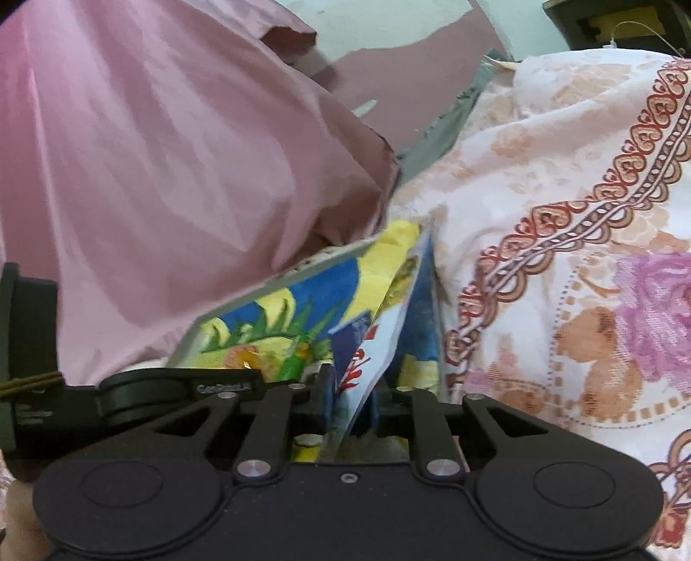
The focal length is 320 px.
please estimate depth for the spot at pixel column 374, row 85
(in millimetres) Approximately 524 mm.
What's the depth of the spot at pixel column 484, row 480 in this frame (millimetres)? Approximately 49 mm.
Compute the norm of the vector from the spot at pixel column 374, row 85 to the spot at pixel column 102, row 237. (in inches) Approximately 23.9 in.
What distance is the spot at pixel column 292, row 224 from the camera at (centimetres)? Approximately 51.8 cm.
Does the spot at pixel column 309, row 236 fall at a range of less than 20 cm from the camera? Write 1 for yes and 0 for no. 0
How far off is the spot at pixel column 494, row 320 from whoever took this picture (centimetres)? Approximately 18.3 cm.
